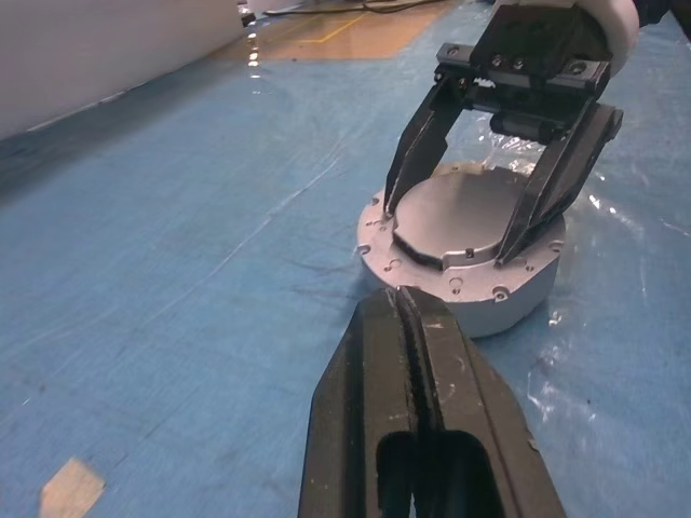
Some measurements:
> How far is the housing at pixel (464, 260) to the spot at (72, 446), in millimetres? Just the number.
179
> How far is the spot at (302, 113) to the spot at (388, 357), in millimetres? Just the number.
416
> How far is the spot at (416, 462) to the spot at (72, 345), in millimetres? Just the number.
219
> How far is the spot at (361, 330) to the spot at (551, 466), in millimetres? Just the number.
112
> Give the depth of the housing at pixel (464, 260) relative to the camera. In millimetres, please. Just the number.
176
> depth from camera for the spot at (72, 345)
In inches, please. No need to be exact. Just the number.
9
